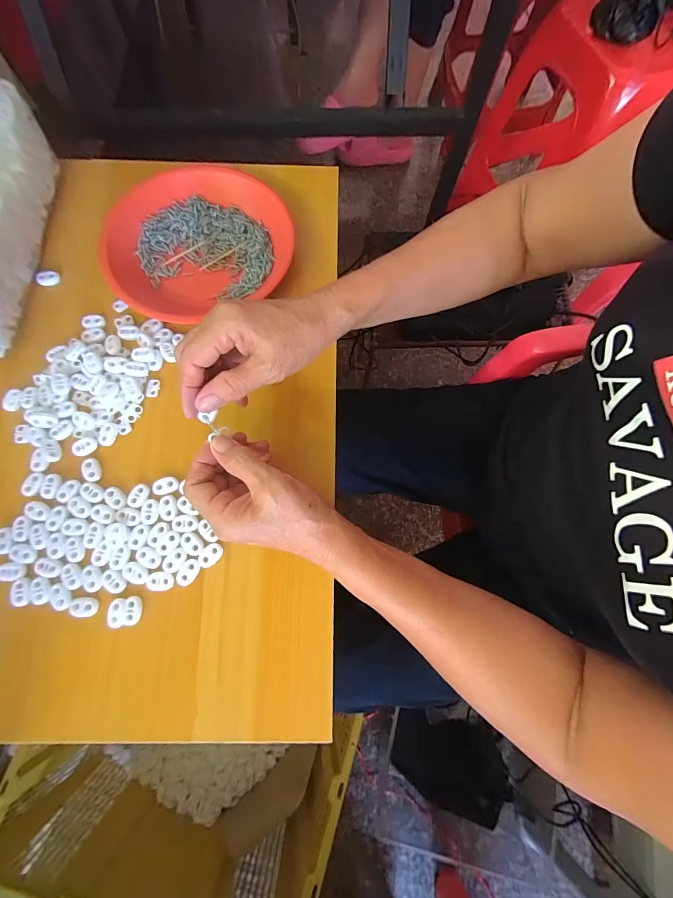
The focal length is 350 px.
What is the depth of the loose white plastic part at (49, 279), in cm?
37.6
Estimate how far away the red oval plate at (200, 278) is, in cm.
37.7
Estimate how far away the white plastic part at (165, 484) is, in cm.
31.7
